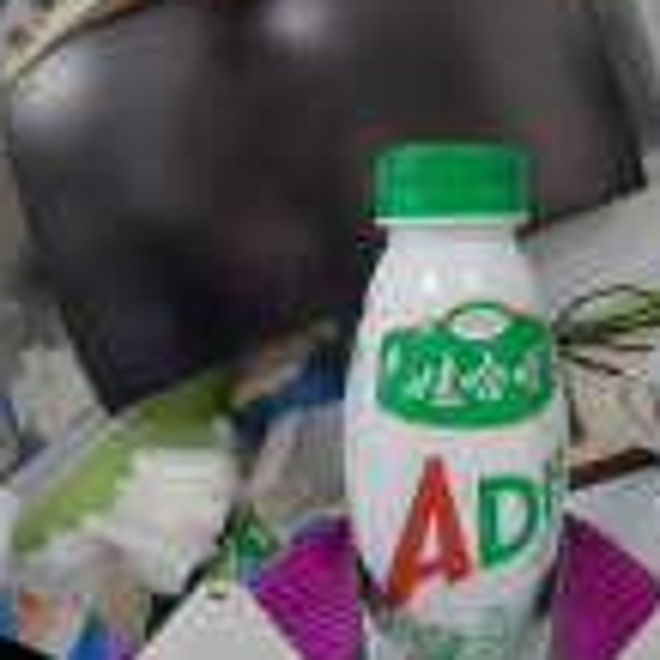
The distance from pixel 572,445 to the white bottle at 457,475 is 33.2 cm.
From the viewpoint of this photo, pixel 136,511 is 38.9 cm away.
Of pixel 554,299 and the white bottle at 457,475, the more distant from the viewpoint is pixel 554,299.
